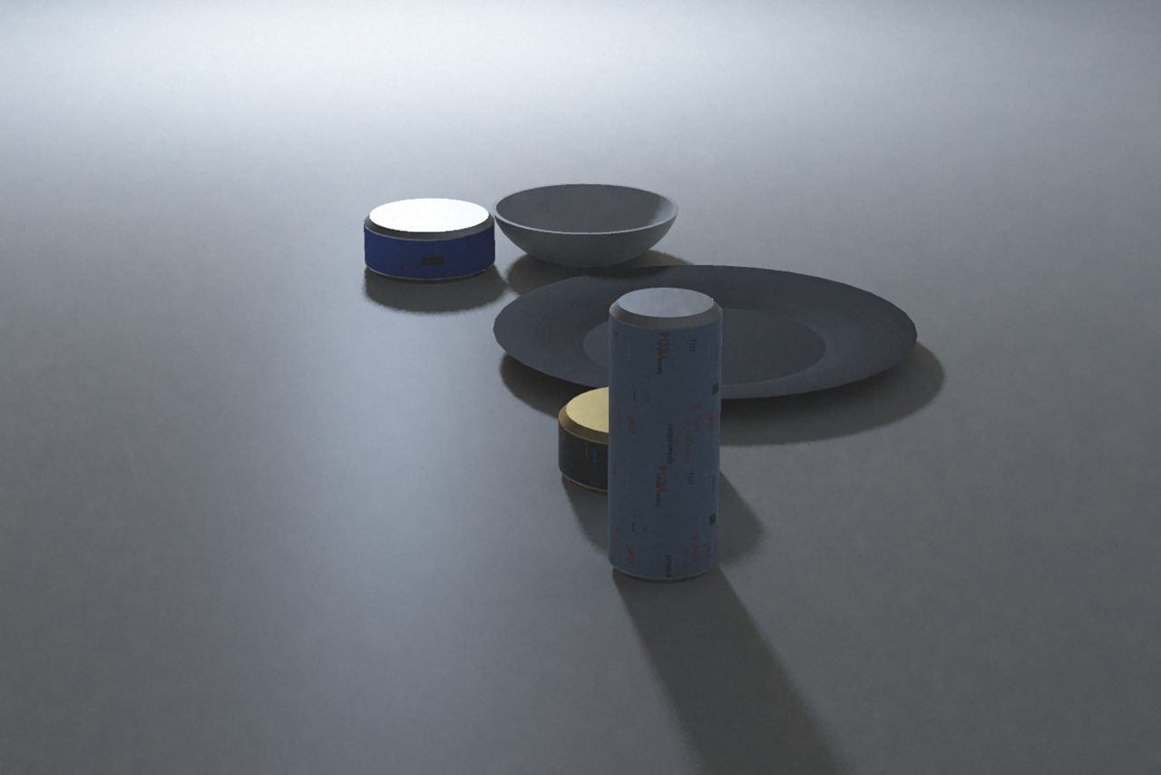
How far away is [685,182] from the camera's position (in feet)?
6.541

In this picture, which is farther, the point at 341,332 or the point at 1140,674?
the point at 341,332

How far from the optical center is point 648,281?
5.671 feet

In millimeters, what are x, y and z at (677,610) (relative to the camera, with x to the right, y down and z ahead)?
(45, 104, 1286)

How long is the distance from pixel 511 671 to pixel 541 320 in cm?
46.3

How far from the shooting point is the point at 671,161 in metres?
2.051

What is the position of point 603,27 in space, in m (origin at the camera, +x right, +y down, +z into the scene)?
(0.021, -0.325, 2.490)

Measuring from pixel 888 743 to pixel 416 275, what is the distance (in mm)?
680

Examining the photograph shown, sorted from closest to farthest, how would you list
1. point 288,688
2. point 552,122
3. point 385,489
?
point 288,688
point 385,489
point 552,122

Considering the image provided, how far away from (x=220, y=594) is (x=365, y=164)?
0.783 metres

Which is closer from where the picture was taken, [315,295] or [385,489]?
[385,489]

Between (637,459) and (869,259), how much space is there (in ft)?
1.834

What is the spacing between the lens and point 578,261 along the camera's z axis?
177.7cm

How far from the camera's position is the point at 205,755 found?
1.147 m

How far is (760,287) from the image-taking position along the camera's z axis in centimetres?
172.1

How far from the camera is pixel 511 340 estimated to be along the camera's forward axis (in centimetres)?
161.3

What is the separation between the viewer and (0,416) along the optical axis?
1.531 metres
